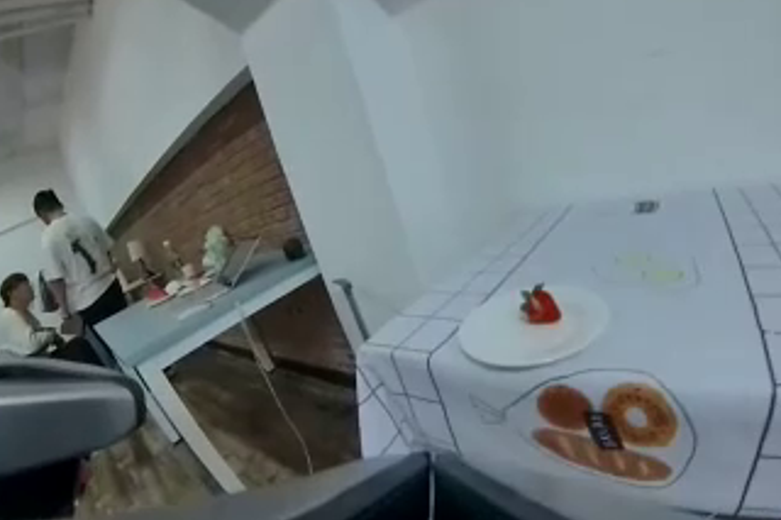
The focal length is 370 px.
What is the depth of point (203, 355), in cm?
242.4
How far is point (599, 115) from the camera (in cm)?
64.3
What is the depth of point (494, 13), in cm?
65.0
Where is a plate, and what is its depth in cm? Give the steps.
Pixel: (494, 338)
Endpoints: (459, 332), (605, 322)
Size in pixels = √((605 − 459)² + (332 − 322)²) = 146 px
True size ≈ 14.9 cm
Distance = focal length × true size / size in pixels = 370 × 14.9 / 146 = 37.8 cm
